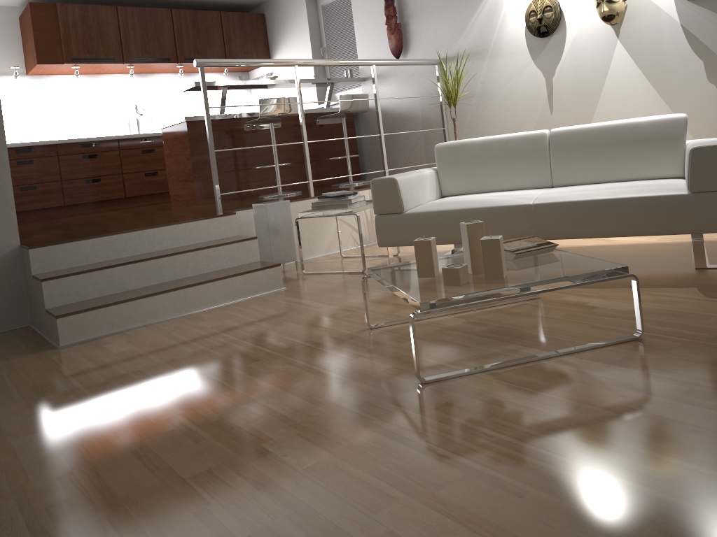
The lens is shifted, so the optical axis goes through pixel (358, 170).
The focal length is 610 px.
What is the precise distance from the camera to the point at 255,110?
328 inches

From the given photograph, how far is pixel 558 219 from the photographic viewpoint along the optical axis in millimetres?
2998

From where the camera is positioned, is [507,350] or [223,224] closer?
[507,350]

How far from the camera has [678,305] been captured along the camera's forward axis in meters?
2.35

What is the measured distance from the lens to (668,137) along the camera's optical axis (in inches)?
131

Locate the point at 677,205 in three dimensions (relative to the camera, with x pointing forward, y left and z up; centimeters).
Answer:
(275, -143, -16)

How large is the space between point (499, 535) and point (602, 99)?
373 centimetres

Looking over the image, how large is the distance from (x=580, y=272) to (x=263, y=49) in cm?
640

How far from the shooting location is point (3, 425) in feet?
6.41

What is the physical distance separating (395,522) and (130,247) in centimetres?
274

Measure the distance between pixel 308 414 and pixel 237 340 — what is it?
36.5 inches

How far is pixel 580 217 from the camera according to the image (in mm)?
2950

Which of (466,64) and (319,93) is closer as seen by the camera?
(466,64)

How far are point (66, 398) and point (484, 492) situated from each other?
5.10ft

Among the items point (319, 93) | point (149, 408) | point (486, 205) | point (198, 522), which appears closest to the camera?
point (198, 522)

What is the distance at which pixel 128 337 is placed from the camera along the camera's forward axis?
2883 millimetres

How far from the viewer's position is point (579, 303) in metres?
2.54

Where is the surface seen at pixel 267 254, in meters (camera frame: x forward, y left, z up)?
(4.06, 0.60, -0.56)

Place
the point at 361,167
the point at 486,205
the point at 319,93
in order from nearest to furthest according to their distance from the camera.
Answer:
the point at 486,205
the point at 361,167
the point at 319,93

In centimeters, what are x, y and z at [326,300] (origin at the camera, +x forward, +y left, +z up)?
(315, 16, -67)

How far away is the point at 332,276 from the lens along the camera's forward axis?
3767 mm

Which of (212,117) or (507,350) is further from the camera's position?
(212,117)

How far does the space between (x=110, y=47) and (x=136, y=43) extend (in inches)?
11.1
